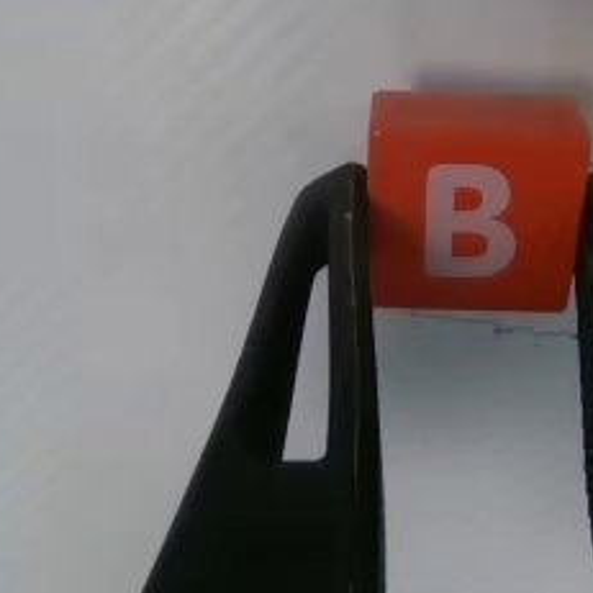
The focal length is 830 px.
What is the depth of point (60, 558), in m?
0.20
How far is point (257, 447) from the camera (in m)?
0.08
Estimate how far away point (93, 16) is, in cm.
13.8
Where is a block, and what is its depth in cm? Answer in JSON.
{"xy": [476, 173], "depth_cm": 11.3}
